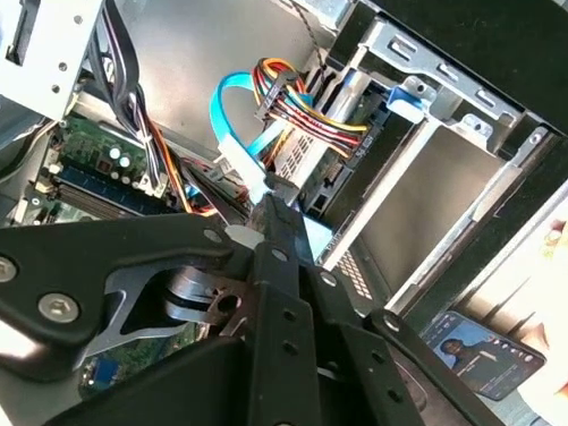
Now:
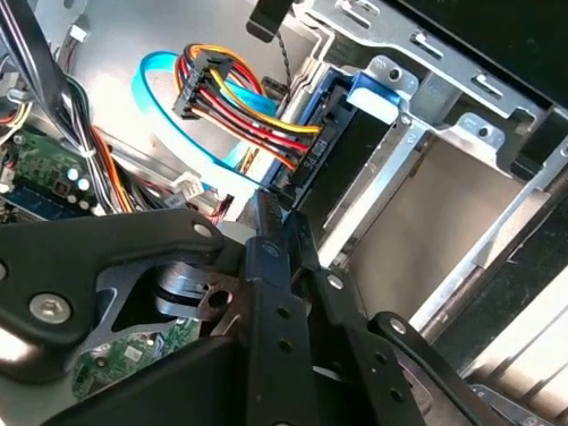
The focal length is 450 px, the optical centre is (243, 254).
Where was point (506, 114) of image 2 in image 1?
[496, 117]
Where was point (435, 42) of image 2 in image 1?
[453, 70]
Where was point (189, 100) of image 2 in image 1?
[270, 107]
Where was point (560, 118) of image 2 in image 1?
[530, 118]
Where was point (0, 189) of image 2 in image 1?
[52, 169]
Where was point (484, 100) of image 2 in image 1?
[482, 107]
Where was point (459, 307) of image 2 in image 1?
[459, 249]
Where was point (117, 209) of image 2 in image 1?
[163, 183]
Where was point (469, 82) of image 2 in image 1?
[473, 95]
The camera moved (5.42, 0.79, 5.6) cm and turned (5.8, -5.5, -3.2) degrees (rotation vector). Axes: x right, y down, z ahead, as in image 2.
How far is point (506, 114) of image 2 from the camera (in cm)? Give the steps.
In image 1: (496, 117)
Lens distortion: small
With the camera's turn undone = (496, 117) rotated by (-5.8, 5.5, 3.2) degrees = (555, 175)
Disparity in y = 175 - 114 = 61 px
Pixels from centre = 175 - 254 = -79 px
Depth = (focal length × move down - pixels from centre × move ahead) / disparity = (450 × 0.79 - (-79) × 5.6) / 61 = (355.5 - (-442.4)) / 61 = 797.9 / 61 = 13.1 cm
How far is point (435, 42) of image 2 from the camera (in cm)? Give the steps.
In image 1: (453, 70)
Lens distortion: small
With the camera's turn undone = (453, 70) rotated by (-5.8, 5.5, 3.2) degrees = (509, 127)
Disparity in y = 127 - 42 = 85 px
Pixels from centre = 127 - 254 = -127 px
Depth = (focal length × move down - pixels from centre × move ahead) / disparity = (450 × 0.79 - (-127) × 5.6) / 85 = (355.5 - (-711.2)) / 85 = 1066.7 / 85 = 12.5 cm
